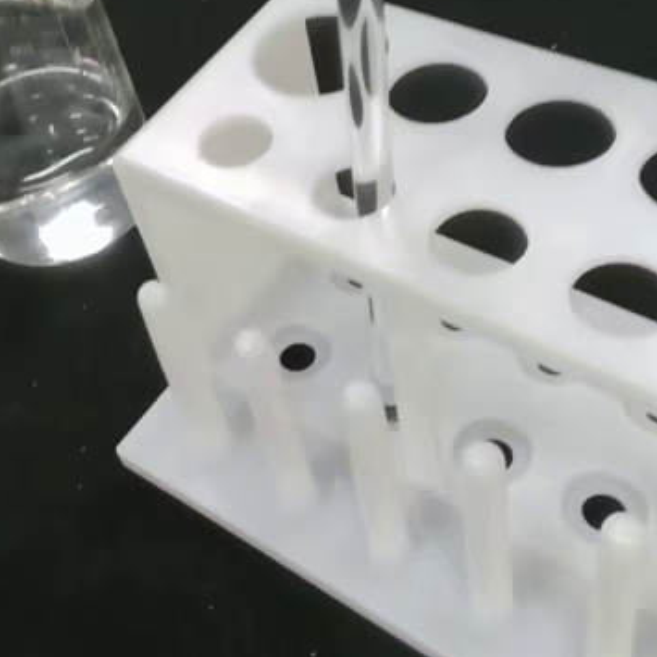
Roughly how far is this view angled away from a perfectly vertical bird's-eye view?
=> 37 deg
